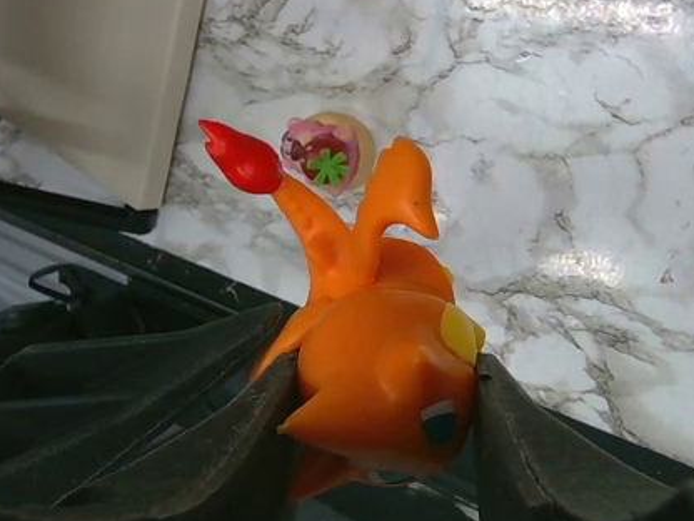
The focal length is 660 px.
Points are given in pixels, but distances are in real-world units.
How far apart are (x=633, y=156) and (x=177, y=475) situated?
0.34 metres

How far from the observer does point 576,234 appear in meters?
0.39

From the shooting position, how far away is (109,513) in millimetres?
63

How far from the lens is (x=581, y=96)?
1.216 feet

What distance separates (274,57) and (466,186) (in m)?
0.17

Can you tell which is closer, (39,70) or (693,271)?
(693,271)

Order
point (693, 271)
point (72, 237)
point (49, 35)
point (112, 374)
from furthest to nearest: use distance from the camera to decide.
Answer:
point (72, 237) > point (49, 35) > point (693, 271) > point (112, 374)

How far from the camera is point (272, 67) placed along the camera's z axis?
1.608ft

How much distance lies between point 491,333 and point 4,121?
1.757 feet

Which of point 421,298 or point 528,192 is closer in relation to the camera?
point 421,298

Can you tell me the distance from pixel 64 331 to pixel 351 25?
1.084ft

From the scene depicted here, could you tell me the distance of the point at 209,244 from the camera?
56.5 cm

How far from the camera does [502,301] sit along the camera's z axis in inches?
16.71

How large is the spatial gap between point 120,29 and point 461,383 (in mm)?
499

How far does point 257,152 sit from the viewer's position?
0.16 metres

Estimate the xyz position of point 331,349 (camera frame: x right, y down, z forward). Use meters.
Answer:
(-0.003, 0.017, 0.127)

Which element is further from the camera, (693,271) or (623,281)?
(623,281)

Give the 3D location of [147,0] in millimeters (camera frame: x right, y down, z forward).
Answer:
(-148, -194, 511)

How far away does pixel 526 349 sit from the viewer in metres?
0.42

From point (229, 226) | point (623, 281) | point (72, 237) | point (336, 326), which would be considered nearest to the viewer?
point (336, 326)

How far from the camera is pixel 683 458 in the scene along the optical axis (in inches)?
14.87

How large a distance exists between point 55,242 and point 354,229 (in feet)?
2.03

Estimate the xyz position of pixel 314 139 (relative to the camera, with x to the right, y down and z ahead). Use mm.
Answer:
(-20, -77, 428)
